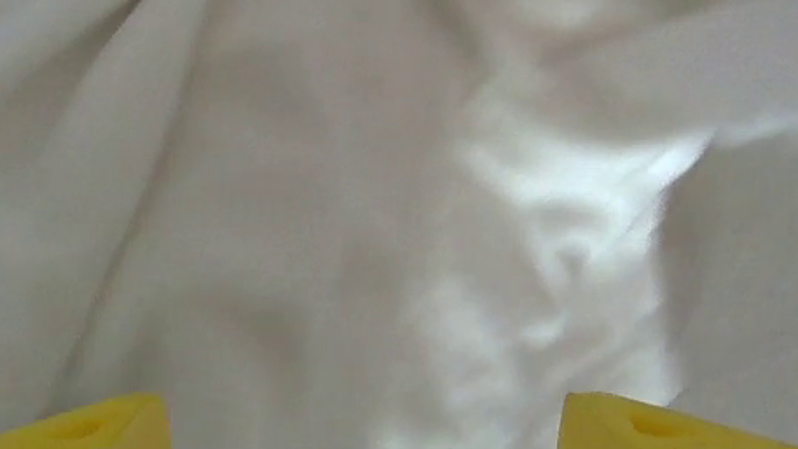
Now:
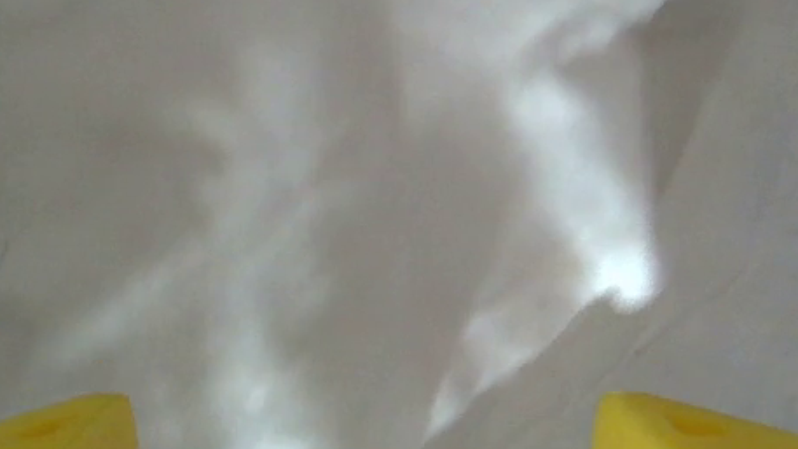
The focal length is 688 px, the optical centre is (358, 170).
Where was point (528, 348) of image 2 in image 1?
out of view
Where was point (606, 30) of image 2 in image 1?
hidden
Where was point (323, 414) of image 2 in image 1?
out of view
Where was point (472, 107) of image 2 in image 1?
out of view
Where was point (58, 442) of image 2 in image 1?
on the gripper
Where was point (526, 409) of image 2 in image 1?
out of view
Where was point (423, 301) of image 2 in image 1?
out of view
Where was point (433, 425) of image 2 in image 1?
out of view
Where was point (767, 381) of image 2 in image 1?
out of view
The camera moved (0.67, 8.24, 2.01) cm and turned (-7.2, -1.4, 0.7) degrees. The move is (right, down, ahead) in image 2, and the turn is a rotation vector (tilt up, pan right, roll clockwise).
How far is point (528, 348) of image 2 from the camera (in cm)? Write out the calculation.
In image 1: out of view, so can't triangulate
Depth by eye ≈ 18.2 cm
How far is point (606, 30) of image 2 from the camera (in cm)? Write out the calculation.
In image 1: hidden, so can't triangulate
Depth by eye ≈ 19.0 cm
